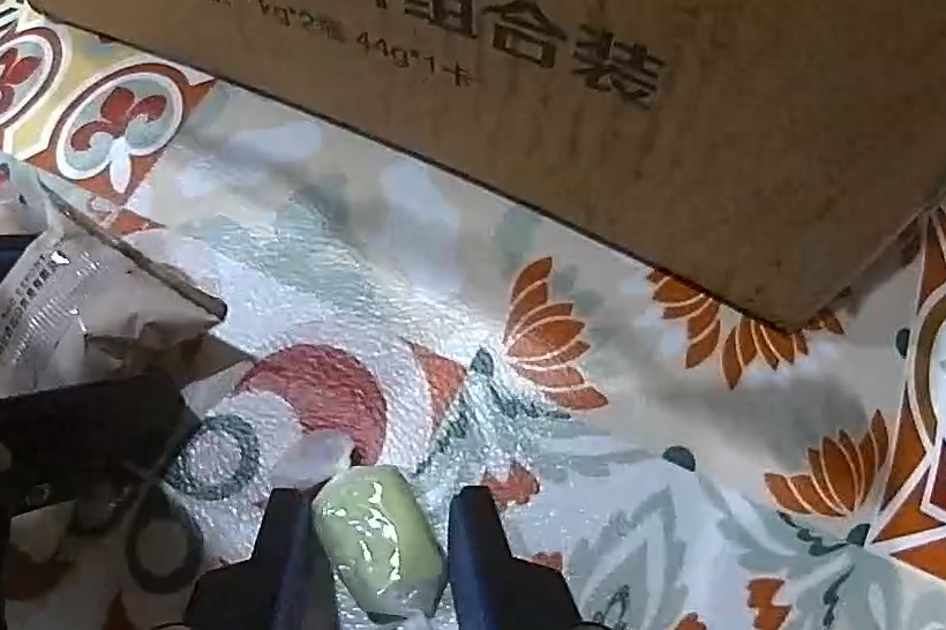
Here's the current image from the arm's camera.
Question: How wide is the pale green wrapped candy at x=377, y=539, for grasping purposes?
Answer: I'd put it at 1.9 cm.

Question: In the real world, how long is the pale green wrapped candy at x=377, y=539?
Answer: Best guess, 2.9 cm.

